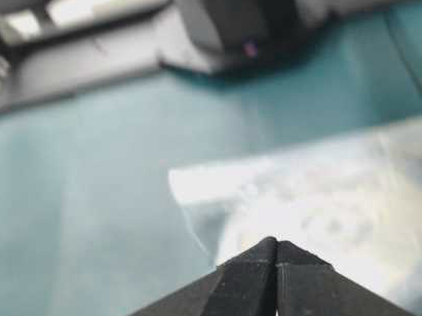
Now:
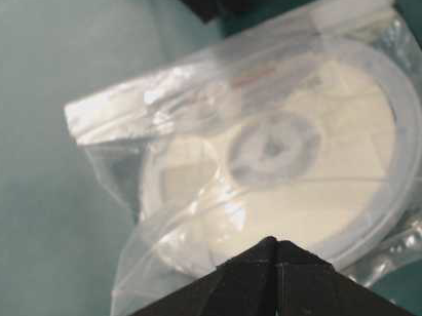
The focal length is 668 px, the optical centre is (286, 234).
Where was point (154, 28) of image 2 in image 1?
[250, 125]
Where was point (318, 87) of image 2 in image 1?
[377, 187]
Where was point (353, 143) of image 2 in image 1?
[400, 231]
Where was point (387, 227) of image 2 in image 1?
[420, 300]
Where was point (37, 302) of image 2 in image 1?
[121, 314]
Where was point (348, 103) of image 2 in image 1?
[400, 202]
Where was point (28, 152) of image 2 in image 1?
[131, 201]
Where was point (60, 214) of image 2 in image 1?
[150, 251]
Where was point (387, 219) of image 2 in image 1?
[420, 290]
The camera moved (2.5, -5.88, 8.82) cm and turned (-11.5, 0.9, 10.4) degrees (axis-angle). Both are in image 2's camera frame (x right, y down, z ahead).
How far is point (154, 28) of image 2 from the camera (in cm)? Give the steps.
In image 1: (250, 125)
Lens distortion: small
Corrected for the turn = (250, 125) rotated by (11.5, -0.9, -10.4) degrees = (204, -9)
Disparity in x = 204 − 154 = 50 px
Pixels from centre = 204 − 286 = -82 px
Depth = (focal length × move right − pixels from centre × move ahead) ÷ disparity = (668 × 2.5 − (-82) × 8.82) ÷ 50 = (1670 − (-723.24)) ÷ 50 = 2393.24 ÷ 50 = 47.9 cm
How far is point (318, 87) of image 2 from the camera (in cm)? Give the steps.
In image 1: (377, 187)
Lens distortion: small
Corrected for the turn = (377, 187) rotated by (11.5, -0.9, -10.4) degrees = (347, 34)
Disparity in y = 34 − 87 = -53 px
Pixels from centre = 34 − 234 = -200 px
Depth = (focal length × move down − pixels from centre × move ahead) ÷ disparity = (668 × (-5.88) − (-200) × 8.82) ÷ (-53) = (-3927.84 − (-1764)) ÷ (-53) = -2163.84 ÷ (-53) = 40.8 cm
